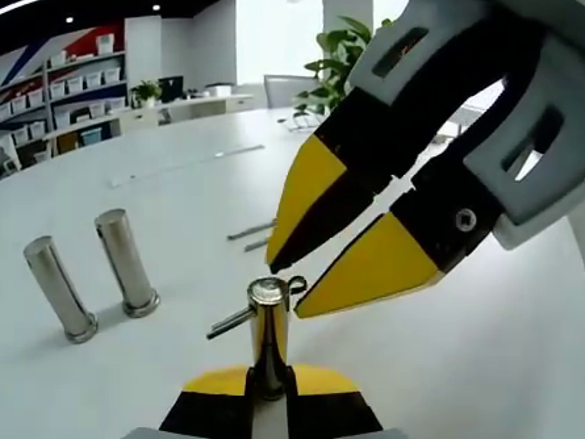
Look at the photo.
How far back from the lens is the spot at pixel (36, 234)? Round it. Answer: 0.23 m
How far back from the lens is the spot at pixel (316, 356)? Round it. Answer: 0.13 m
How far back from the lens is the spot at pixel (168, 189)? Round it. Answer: 0.33 m
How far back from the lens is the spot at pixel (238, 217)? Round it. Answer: 0.27 m
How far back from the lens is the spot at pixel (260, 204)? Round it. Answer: 0.29 m
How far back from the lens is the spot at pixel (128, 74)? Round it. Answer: 3.75 m
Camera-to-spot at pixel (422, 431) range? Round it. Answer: 0.09 m
